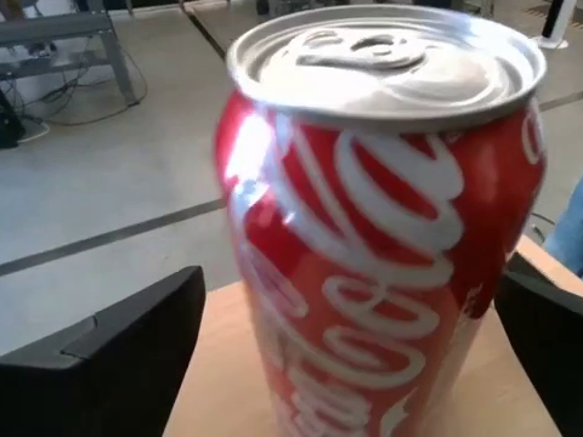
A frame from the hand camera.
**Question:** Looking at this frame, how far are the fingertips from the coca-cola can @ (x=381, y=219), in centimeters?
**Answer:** 4.2 cm

